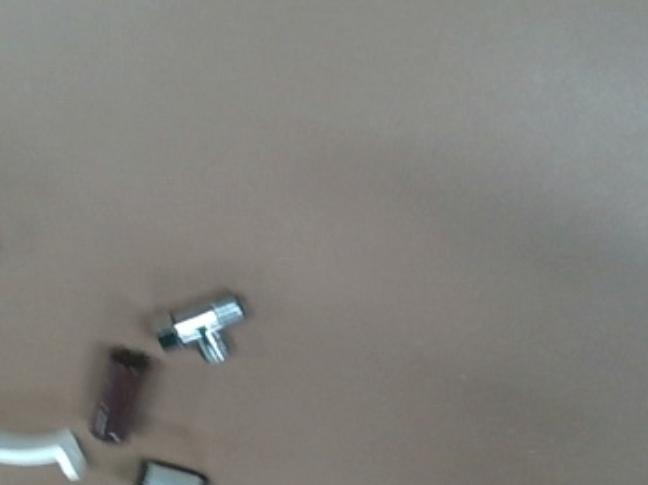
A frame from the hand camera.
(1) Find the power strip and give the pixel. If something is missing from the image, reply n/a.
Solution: n/a
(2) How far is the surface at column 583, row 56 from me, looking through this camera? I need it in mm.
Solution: 461 millimeters
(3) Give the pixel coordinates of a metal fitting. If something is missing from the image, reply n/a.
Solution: column 206, row 325
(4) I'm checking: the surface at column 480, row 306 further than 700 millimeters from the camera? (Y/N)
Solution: N
